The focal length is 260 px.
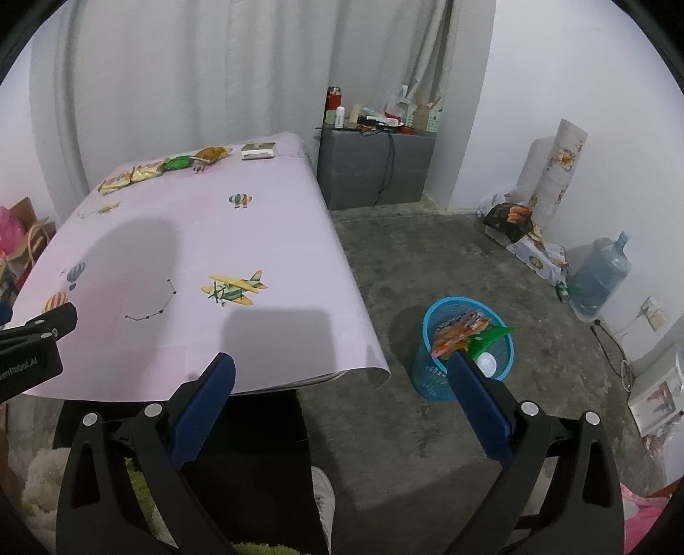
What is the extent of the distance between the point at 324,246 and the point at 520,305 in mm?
1013

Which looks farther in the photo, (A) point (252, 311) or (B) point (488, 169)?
(B) point (488, 169)

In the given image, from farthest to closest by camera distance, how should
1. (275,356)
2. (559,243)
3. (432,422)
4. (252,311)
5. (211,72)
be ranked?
(559,243) → (211,72) → (432,422) → (252,311) → (275,356)

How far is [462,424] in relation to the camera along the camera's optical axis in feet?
1.977

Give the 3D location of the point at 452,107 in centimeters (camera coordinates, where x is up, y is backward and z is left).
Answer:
(92.6, -108.0, -59.7)

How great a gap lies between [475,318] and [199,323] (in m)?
0.493

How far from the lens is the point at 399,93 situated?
1122 millimetres

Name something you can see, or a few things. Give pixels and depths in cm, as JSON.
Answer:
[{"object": "blue waste basket", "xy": [432, 376], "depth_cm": 57.4}]

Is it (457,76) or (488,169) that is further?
(488,169)

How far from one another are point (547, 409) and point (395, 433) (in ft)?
1.873

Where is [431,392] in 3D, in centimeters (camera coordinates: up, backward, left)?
(-29.1, -61.9, -24.0)

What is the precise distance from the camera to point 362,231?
1174 mm

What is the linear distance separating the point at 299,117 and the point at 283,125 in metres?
0.082

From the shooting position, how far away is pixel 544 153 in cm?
107.7

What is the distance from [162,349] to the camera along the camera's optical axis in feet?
0.648

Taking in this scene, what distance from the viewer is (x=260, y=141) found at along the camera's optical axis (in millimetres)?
658

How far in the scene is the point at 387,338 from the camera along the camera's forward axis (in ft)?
2.617

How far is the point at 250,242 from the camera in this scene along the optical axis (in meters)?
0.311
